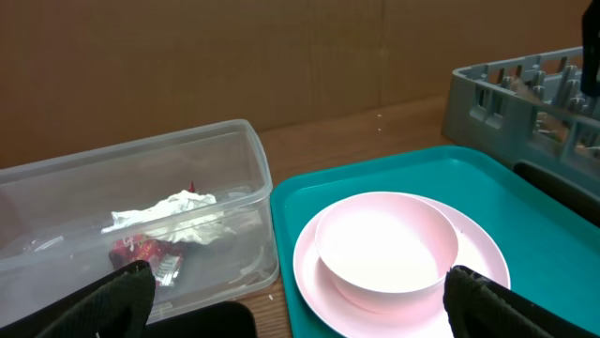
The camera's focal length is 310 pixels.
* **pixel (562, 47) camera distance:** 0.686 meters
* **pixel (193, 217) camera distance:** 0.237 meters
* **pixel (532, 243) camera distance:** 0.297 meters
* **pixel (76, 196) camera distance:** 0.372 meters
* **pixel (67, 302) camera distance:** 0.065 meters
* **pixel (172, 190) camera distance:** 0.400 meters
